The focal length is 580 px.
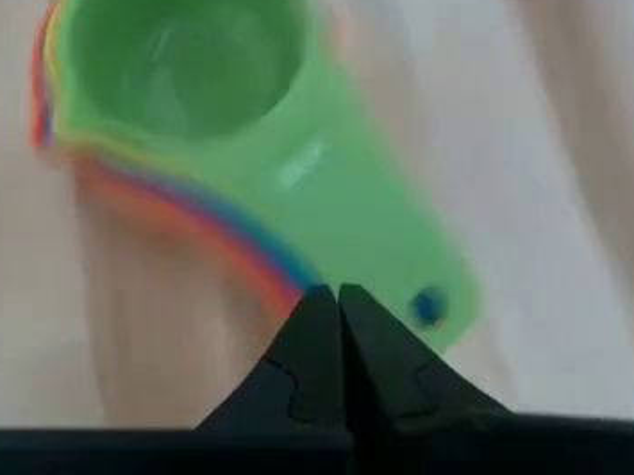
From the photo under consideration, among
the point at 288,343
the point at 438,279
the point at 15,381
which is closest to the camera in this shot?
the point at 288,343

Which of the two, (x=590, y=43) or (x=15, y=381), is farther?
(x=590, y=43)

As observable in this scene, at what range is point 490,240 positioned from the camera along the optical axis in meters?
0.198

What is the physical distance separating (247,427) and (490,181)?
0.166 meters

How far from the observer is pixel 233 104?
0.592ft

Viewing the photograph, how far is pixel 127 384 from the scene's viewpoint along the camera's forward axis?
0.178m

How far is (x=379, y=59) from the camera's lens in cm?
21.4

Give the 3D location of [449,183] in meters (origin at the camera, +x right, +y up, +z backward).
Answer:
(0.045, 0.019, -0.203)

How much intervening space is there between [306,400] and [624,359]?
0.160 metres

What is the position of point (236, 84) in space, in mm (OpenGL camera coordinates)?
(-26, 49, -180)

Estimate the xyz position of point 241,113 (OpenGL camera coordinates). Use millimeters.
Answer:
(-24, 40, -180)

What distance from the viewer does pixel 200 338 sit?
0.601 ft

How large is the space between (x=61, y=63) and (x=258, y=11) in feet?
0.194

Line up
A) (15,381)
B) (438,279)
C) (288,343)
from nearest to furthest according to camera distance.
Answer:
(288,343) → (438,279) → (15,381)

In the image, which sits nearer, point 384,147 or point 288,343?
point 288,343

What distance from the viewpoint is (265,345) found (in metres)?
0.185

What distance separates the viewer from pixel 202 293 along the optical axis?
18.7 centimetres

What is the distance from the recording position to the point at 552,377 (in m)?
0.187

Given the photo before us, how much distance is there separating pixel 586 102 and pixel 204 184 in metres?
0.151

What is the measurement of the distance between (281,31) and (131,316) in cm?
10.2

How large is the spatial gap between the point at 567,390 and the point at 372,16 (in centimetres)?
14.7

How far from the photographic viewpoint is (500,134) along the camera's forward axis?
20.9 cm

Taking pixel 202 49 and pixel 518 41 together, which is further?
pixel 518 41
